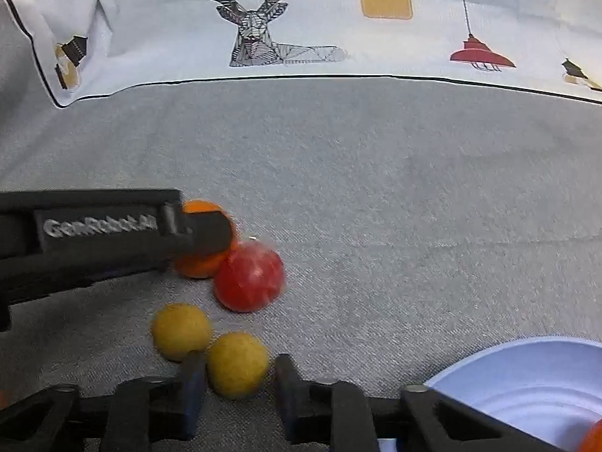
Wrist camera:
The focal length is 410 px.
As a diptych made by cutting this image in two, which panel shows the yellow fruit @ (182, 330), left or right?
left

If you push the blue plate @ (551, 387) toward the centre of the photo, on which side of it are you, right or left?
right

Which vertical rule-of-thirds line is the blue plate @ (551, 387) nearer to: left or right?
right

